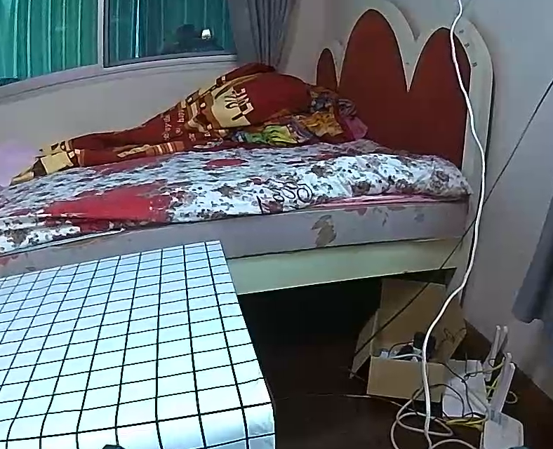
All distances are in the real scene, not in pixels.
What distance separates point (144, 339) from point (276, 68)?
2030 millimetres

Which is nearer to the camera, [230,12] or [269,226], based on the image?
[269,226]

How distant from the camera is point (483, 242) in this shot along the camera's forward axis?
44.57 inches

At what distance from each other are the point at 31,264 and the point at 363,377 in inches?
35.26

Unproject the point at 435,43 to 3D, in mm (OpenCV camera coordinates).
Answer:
(469, -589, 1202)

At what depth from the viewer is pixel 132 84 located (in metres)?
2.211

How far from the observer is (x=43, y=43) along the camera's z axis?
204.2 centimetres

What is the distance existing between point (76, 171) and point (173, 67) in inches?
39.38

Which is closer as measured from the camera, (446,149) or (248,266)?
(248,266)

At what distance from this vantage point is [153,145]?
1.770 m

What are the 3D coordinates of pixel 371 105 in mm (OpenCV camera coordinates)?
(370, -494, 1677)

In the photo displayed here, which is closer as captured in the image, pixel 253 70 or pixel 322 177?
pixel 322 177

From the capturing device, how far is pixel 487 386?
0.999 metres

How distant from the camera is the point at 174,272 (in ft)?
2.481

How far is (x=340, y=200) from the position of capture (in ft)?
3.413

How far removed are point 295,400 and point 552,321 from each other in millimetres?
653

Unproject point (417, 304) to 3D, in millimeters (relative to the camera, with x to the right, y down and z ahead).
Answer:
(415, 226, 1201)

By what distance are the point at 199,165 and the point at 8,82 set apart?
162.4cm

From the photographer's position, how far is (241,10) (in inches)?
83.63

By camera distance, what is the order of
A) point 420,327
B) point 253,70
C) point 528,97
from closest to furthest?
1. point 528,97
2. point 420,327
3. point 253,70

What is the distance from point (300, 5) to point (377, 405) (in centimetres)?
212.4

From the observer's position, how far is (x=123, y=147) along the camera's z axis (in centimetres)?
179.7

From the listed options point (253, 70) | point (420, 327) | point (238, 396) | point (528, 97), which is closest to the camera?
point (238, 396)
